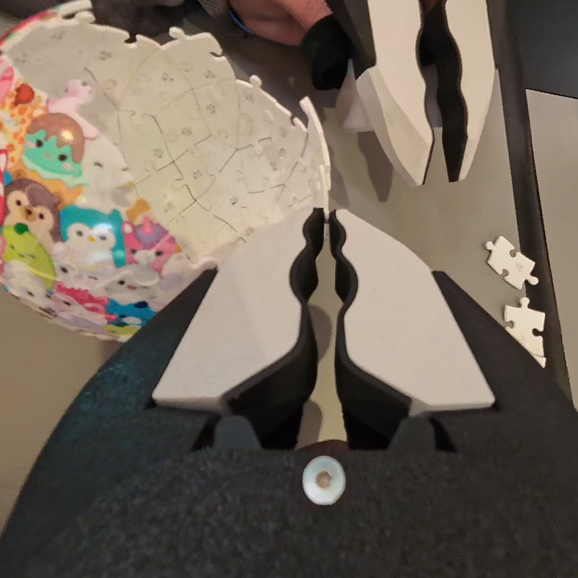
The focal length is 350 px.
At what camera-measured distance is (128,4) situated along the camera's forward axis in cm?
21.2

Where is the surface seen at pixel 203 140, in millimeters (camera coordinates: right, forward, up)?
(-41, 167, 75)

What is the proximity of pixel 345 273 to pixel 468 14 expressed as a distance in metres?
0.146

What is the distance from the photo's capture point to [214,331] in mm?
81

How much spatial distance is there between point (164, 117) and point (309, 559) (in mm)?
168

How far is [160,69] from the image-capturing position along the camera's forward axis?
145 millimetres

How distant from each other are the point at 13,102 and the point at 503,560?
0.126 m

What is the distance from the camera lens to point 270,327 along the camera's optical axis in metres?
0.080

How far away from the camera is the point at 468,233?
0.229 m

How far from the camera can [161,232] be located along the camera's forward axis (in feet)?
0.306

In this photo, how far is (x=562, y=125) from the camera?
0.823ft

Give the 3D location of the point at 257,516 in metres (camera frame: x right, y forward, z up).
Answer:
(-0.004, 0.051, -0.029)

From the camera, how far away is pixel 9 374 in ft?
0.650

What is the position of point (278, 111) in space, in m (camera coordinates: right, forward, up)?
(-0.004, 0.154, 0.085)

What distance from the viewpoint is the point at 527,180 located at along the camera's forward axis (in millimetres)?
240
